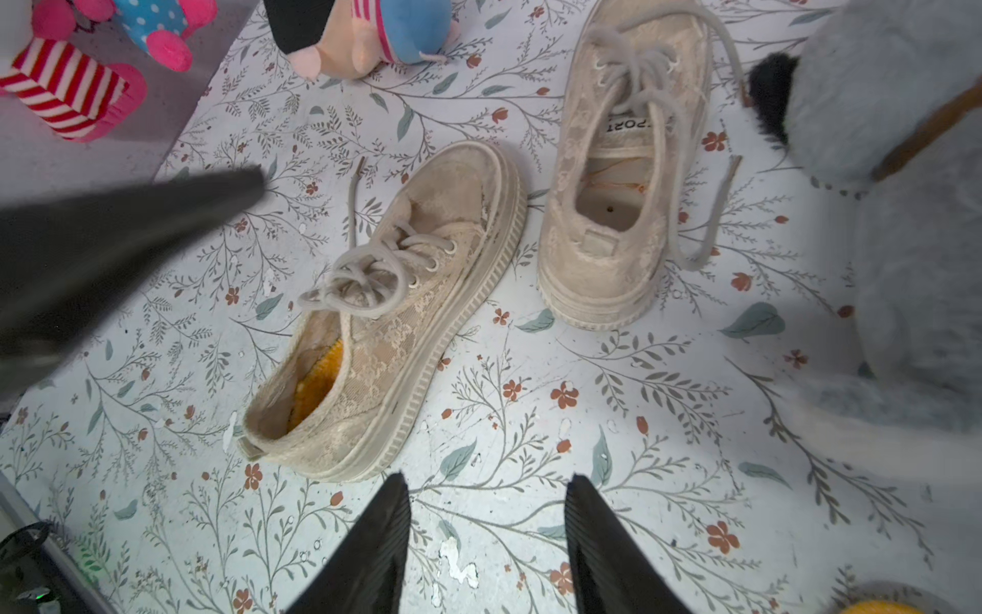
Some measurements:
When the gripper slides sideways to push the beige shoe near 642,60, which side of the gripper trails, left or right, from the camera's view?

left

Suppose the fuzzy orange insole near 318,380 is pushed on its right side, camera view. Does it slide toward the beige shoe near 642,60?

no

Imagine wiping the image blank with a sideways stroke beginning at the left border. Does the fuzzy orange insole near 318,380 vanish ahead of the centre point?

yes

